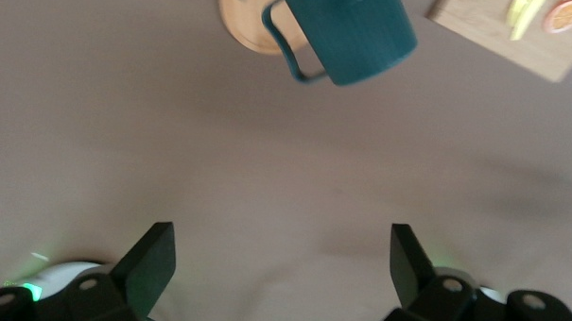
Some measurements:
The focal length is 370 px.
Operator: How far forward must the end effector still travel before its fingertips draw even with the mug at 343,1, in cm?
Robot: around 9.3 centimetres
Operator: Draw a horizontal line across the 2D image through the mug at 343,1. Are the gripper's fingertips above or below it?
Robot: below
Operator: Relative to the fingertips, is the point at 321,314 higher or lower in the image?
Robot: lower
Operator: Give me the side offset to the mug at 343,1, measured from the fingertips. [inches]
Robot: right: 1.4 inches
